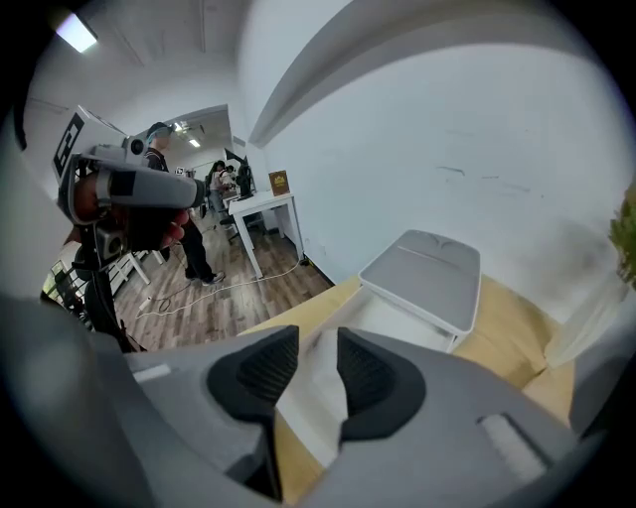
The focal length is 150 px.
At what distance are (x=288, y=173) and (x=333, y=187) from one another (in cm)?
74.3

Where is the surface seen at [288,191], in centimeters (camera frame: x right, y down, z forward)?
(-29.1, -67.2, 147.9)

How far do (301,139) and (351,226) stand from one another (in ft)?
2.414

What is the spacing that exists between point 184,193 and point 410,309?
1.003 ft

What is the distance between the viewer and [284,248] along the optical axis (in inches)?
83.07

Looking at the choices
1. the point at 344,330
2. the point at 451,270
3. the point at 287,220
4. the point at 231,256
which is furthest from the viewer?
the point at 231,256

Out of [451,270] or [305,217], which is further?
[305,217]

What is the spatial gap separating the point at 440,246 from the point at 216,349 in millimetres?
429

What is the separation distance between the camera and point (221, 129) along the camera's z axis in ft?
11.153

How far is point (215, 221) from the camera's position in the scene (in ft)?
11.308

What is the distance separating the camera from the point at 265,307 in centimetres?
130.1

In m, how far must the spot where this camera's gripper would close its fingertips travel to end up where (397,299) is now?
0.176

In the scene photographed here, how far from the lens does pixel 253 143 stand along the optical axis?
1.848 meters

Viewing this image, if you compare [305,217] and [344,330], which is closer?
[344,330]

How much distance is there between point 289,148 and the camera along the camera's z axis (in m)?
1.116

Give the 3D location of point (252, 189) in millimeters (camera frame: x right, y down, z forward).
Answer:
(-1048, -1110, 2240)

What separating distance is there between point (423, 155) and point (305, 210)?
3.432 feet

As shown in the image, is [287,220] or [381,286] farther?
[287,220]

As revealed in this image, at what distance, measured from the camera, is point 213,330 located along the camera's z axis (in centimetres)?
111.2

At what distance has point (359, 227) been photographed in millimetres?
762

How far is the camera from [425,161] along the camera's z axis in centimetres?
35.2

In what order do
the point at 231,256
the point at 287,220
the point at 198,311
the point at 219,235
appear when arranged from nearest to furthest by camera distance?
the point at 198,311, the point at 287,220, the point at 231,256, the point at 219,235

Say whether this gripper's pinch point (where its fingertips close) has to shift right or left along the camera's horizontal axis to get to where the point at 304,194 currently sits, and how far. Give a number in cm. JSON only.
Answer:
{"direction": "left", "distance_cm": 9.4}

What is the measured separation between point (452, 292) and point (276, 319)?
0.362 meters

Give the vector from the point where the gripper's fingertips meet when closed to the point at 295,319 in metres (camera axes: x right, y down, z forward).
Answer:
(-0.041, 0.094, 0.222)

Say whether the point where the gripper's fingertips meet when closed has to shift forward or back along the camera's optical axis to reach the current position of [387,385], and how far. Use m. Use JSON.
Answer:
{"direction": "back", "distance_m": 0.050}

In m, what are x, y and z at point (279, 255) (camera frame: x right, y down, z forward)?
(-0.495, -0.010, 1.980)
